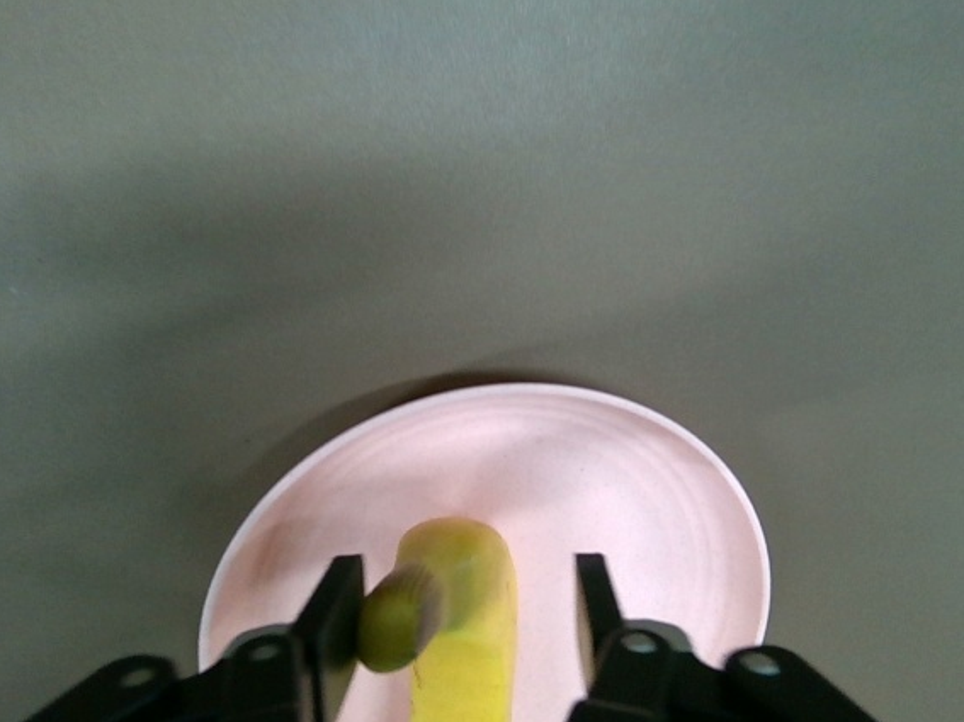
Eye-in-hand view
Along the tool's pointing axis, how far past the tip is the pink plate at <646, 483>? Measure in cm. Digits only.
6.4
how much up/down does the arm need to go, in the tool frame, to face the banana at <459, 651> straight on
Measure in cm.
down 1.9
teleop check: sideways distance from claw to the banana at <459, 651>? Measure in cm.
left 0.3
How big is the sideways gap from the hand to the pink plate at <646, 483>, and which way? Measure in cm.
right 5.8
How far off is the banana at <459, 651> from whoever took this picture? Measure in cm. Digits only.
17.0
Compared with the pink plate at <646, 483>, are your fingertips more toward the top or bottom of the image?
bottom
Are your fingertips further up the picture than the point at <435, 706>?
yes
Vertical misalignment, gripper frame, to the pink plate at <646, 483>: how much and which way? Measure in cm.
up 0.6
